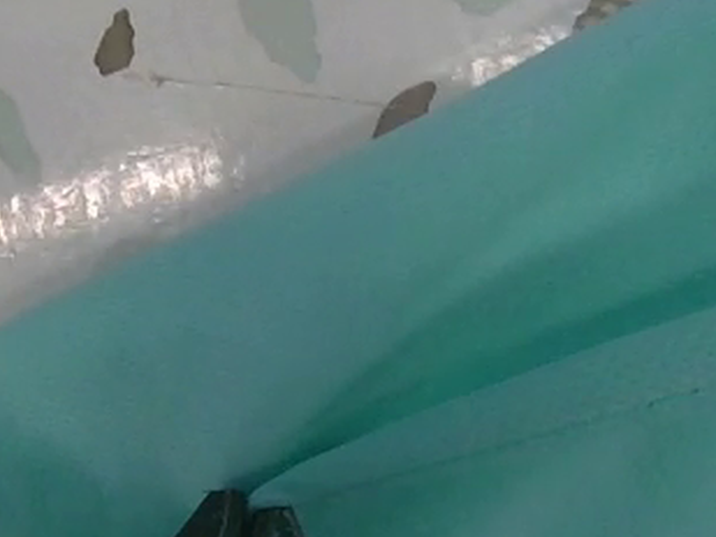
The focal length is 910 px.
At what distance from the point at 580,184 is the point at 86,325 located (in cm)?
8.0

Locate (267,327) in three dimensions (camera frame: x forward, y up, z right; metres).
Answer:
(0.141, -0.009, -0.014)

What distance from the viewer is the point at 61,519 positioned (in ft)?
0.476

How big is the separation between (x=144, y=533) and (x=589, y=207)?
0.087 m

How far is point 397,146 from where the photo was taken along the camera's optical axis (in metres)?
0.142

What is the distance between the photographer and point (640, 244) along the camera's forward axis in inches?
5.52

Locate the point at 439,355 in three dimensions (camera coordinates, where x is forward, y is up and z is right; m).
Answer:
(0.143, -0.014, 0.013)

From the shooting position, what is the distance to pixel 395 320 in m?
0.140

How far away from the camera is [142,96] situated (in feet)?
0.487

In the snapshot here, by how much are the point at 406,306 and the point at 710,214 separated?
0.155 ft

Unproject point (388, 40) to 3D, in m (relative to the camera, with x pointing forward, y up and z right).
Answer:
(0.146, 0.035, 0.004)

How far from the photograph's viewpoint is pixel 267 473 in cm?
14.3

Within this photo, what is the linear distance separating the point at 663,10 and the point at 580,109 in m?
0.019

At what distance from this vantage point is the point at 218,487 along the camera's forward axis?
143 mm

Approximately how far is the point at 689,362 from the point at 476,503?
0.131ft

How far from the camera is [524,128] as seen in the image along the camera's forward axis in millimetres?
137

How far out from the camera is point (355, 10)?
0.146 metres

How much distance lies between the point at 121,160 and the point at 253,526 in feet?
0.214
